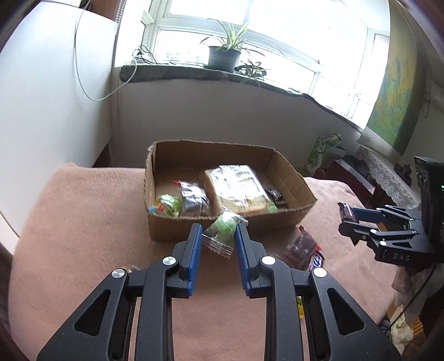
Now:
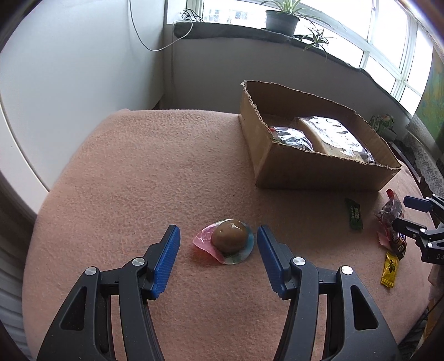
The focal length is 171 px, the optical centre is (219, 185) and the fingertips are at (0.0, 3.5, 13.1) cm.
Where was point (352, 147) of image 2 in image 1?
[249, 195]
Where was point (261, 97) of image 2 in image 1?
[172, 154]
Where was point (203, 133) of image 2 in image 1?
[122, 193]
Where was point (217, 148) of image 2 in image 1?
[129, 207]
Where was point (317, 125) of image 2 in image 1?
[220, 176]
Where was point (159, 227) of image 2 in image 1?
[88, 269]
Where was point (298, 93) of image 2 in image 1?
[207, 145]
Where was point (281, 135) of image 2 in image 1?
[185, 191]
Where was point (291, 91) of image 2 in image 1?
[201, 144]
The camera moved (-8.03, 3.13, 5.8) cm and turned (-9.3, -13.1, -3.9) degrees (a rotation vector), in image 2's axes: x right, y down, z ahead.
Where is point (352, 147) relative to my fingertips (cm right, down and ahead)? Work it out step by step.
Same point in image 1: (249, 195)
Lens distortion: too large to triangulate
Depth ≈ 17.6 cm
Right of the camera ≈ 18.1 cm
Down from the camera ≈ -5.1 cm
Offset = (right, down, depth) - fingertips = (18.1, -5.1, 17.6) - (0.0, 3.5, 13.1) = (18.1, -8.6, 4.5) cm
Would closing now pinch that exact spot? no
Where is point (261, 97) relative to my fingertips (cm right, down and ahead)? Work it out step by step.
Same point in image 1: (172, 154)
Lens distortion: too large to triangulate
Depth ≈ 24.6 cm
Right of the camera ≈ 6.9 cm
Down from the camera ≈ -14.3 cm
Offset = (right, down, depth) - fingertips = (6.9, -14.3, 24.6) - (0.0, 3.5, 13.1) = (6.9, -17.8, 11.5) cm
Would closing now pinch that exact spot? no
